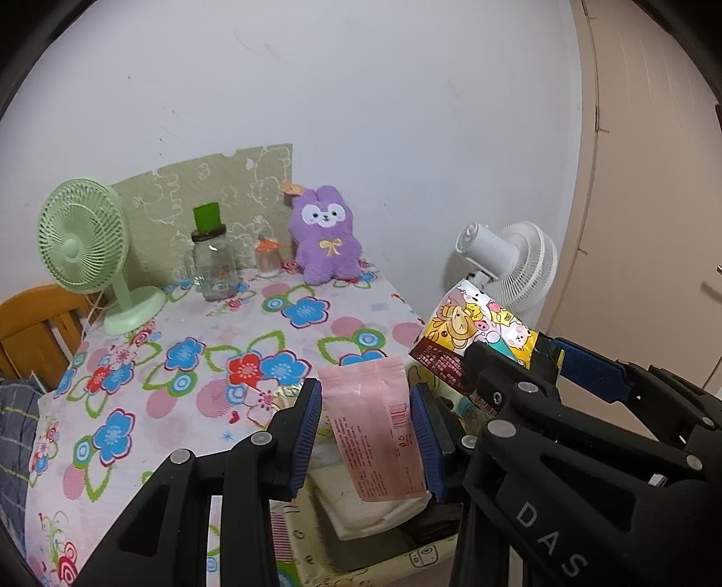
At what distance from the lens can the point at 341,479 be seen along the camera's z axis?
19.6 cm

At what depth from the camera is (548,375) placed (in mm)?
110

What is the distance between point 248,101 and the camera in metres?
0.421

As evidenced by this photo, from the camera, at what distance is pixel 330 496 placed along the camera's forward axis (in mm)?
173

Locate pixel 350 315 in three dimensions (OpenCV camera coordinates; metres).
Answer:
(-0.022, 0.000, 0.464)

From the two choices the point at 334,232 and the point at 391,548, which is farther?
the point at 334,232

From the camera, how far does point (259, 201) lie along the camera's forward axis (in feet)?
1.836

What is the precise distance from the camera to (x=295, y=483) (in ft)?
0.228

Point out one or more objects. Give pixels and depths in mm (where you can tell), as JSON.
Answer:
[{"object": "purple plush bunny", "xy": [326, 237], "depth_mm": 533}, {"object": "small orange-capped jar", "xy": [267, 258], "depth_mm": 557}, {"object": "clear glass jar", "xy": [214, 267]}, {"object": "pale green desk fan", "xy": [85, 253]}, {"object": "open fabric bin", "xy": [419, 558]}, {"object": "table", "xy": [149, 434], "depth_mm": 247}]

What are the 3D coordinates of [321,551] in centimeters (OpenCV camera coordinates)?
(-2.7, 14.5, 12.4)

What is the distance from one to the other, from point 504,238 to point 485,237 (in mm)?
133

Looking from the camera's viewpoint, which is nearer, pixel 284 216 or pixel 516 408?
pixel 516 408

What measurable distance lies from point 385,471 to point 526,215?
1.016 metres

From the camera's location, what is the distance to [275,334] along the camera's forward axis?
420mm

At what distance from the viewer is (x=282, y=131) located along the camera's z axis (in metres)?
0.488

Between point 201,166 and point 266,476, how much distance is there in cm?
63.3

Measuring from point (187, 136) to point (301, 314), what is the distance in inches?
18.52

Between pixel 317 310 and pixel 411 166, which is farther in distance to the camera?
pixel 411 166
